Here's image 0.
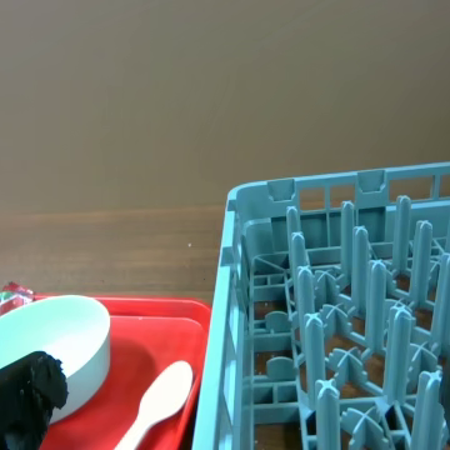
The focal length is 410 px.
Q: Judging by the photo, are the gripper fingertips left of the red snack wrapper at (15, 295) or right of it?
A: right
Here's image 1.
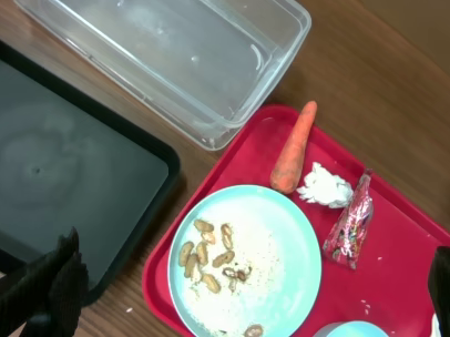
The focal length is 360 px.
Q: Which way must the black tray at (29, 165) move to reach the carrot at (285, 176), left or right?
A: right
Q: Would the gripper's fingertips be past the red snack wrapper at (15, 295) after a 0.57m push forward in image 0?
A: Yes.
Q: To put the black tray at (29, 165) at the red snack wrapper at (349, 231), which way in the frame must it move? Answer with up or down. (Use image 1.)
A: down
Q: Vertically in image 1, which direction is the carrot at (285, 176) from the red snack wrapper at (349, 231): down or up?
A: up
